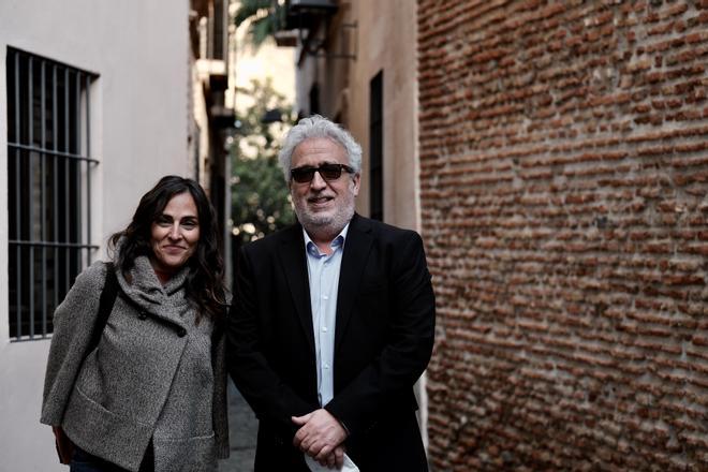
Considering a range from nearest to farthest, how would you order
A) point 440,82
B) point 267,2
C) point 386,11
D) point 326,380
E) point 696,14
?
point 326,380, point 696,14, point 440,82, point 386,11, point 267,2

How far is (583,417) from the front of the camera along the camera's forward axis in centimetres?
644

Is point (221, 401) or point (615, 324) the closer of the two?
point (221, 401)

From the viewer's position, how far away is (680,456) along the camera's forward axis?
5.41 metres

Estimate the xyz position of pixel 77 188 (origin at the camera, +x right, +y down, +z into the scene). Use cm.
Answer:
(-196, -34, 686)

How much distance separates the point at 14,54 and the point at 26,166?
710 millimetres

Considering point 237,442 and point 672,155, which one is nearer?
point 672,155

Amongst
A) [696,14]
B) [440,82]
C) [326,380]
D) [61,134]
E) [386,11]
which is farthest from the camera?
[386,11]

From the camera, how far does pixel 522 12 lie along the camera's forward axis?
7305 mm

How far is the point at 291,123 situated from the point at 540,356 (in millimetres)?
18381

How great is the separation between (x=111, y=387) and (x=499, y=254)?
476 centimetres

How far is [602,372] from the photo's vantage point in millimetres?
6195

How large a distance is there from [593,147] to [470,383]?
8.50 ft

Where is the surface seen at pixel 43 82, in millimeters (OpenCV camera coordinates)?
(-2005, -994, 6254)

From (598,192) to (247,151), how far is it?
71.7 feet

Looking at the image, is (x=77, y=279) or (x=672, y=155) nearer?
(x=77, y=279)

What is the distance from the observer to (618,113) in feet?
19.9

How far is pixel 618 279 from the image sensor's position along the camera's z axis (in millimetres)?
6035

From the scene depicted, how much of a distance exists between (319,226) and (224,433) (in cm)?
82

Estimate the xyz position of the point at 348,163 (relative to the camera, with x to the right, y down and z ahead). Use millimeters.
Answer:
(-21, -255, 3412)

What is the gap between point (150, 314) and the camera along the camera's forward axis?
333 cm

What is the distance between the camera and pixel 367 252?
3371mm

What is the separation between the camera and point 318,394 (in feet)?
10.8
